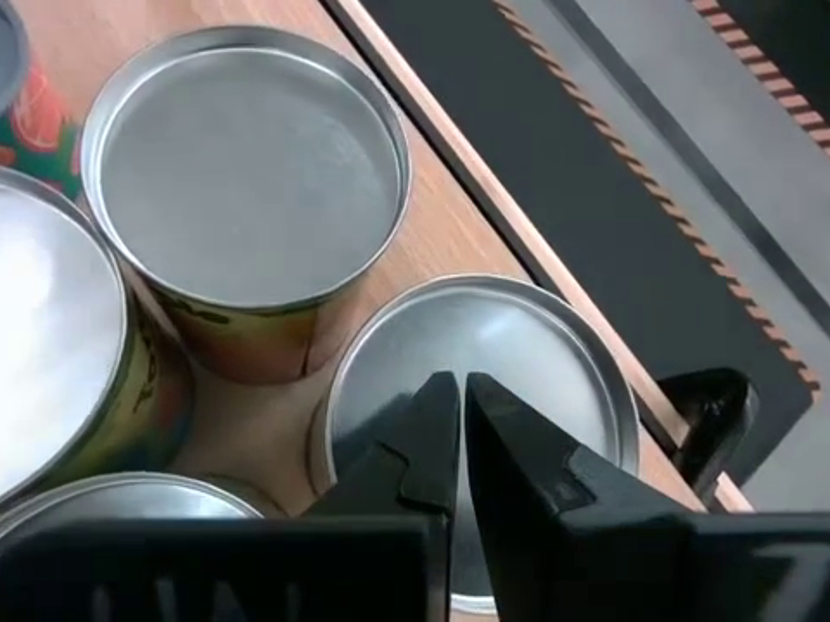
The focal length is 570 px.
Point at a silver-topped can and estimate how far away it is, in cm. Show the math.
Location: (31, 377)
Edge pixels: (30, 178), (30, 489)
Size in pixels = 489 - 178 = 311 px
Real size ~ 5.6 cm
Depth = focal length * real size / size in pixels = 570 * 5.6 / 311 = 10.3 cm
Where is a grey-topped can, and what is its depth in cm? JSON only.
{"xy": [128, 495], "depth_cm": 9.5}
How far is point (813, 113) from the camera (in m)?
1.588
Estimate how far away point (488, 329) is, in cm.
14.6
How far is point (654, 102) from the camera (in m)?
1.477
